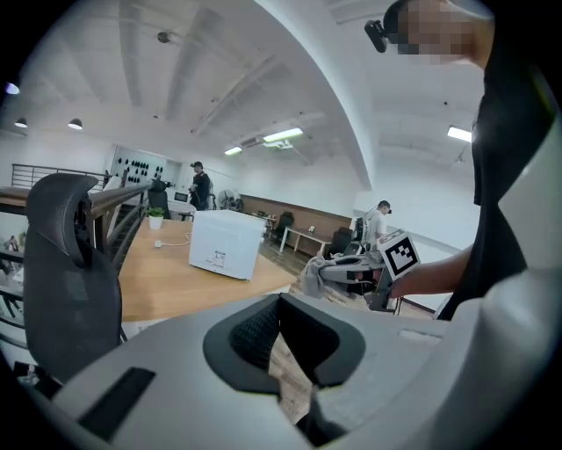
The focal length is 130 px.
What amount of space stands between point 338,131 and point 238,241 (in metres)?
1.567

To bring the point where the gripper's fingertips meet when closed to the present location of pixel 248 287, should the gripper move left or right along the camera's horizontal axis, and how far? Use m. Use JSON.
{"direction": "left", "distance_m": 0.142}

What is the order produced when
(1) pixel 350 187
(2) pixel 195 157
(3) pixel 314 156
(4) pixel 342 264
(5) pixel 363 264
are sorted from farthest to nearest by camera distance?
(2) pixel 195 157 → (3) pixel 314 156 → (1) pixel 350 187 → (4) pixel 342 264 → (5) pixel 363 264

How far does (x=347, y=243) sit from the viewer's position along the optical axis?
2836 mm

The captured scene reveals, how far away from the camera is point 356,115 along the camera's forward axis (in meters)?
1.155

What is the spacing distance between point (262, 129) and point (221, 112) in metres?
1.312

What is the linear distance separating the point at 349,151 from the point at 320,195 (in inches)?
85.40

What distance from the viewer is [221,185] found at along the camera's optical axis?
5716mm

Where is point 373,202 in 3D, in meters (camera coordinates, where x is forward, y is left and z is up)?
(2.661, -2.144, 0.551)

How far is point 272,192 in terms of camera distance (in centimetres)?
480.4

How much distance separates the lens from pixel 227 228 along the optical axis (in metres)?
0.526

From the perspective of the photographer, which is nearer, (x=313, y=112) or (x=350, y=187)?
(x=313, y=112)

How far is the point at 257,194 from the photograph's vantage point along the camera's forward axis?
525.5 centimetres

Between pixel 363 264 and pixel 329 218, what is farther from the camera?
pixel 329 218

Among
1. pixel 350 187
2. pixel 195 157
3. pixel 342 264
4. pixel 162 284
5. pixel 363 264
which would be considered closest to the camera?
pixel 363 264

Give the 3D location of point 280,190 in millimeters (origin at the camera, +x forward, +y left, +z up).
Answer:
(4595, -27, 1281)

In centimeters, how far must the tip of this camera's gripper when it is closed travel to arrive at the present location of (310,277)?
17.9

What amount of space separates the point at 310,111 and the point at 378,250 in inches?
134.52

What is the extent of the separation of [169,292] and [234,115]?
4.478 m

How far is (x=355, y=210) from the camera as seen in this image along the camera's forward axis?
114.76 inches

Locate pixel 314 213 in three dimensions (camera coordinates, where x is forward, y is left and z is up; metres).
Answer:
(3.854, -1.034, 0.399)

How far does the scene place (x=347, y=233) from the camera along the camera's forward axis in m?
2.915

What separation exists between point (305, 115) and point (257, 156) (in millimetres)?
2946

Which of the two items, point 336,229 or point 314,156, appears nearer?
point 336,229

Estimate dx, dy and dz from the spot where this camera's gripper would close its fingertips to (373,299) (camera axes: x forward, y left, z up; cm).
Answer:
(10.1, -17.6, -8.9)

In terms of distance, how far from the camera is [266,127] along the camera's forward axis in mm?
3426

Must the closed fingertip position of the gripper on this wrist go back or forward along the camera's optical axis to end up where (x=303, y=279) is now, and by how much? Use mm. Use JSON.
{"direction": "forward", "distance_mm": 169}
